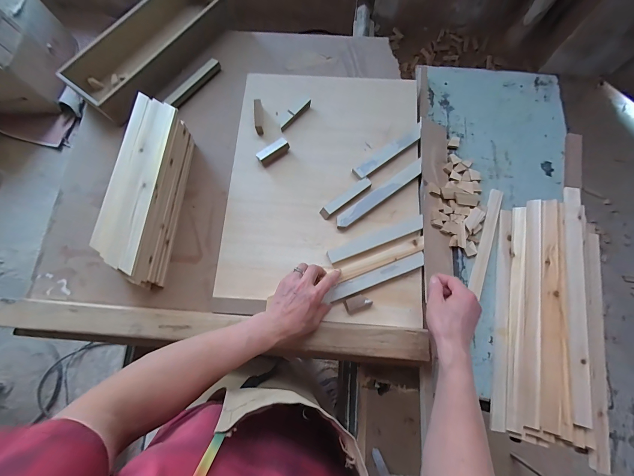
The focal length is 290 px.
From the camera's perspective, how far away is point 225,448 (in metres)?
0.262

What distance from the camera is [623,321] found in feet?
4.836

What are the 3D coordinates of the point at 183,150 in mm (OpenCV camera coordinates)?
(-298, -196, 642)

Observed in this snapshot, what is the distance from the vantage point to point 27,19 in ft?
4.745

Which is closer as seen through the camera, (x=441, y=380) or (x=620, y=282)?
(x=441, y=380)

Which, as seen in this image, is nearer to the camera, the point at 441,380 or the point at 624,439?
the point at 441,380

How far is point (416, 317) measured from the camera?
576 millimetres

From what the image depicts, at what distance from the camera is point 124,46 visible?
0.725 metres

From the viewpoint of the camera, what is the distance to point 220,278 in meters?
0.604

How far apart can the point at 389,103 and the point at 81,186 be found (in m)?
0.765

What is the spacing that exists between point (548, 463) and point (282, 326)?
1663mm

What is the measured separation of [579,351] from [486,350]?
0.489ft

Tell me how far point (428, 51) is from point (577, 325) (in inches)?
71.74

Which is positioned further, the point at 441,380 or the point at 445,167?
the point at 445,167

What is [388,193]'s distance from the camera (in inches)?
24.68

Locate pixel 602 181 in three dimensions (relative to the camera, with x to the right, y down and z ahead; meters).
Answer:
(1.690, -0.332, 1.700)

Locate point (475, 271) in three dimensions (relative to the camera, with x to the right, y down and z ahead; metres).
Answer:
(0.346, 0.074, 0.628)

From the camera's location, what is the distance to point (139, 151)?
0.574 meters

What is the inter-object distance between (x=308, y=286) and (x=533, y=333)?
1.500 ft

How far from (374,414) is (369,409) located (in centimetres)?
3.0

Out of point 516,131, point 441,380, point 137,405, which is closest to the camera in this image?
point 137,405

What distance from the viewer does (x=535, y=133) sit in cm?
72.3

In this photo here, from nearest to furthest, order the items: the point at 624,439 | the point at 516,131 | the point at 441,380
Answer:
the point at 441,380
the point at 516,131
the point at 624,439
